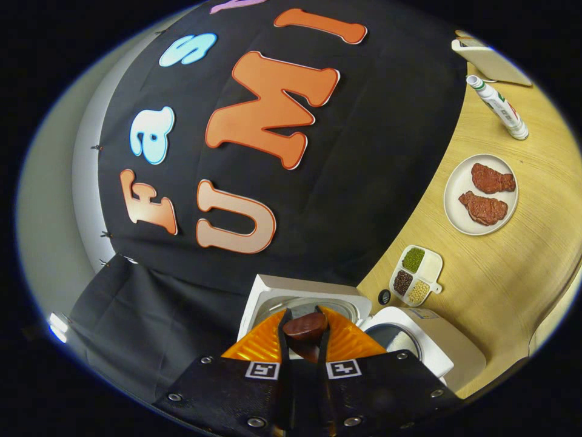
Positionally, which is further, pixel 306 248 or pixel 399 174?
pixel 306 248

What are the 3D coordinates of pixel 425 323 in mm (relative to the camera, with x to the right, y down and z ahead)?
(215, 191, 212)

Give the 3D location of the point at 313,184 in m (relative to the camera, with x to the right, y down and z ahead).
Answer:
(0.069, -0.119, 0.584)

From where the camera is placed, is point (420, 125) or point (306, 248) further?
point (306, 248)

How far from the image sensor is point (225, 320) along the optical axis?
0.701 m

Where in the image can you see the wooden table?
(493, 267)

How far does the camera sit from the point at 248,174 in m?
0.572

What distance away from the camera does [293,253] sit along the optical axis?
74.8 centimetres

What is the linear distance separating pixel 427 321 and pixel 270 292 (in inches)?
10.48

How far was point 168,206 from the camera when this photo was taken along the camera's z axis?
64.4 cm

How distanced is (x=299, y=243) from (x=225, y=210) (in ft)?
0.992

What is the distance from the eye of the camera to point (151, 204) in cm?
64.3

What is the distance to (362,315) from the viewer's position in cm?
28.6

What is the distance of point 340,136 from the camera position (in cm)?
49.6

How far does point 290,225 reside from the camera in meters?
0.673

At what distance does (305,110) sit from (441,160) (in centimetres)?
45.3

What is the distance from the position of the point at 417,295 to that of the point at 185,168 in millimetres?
804
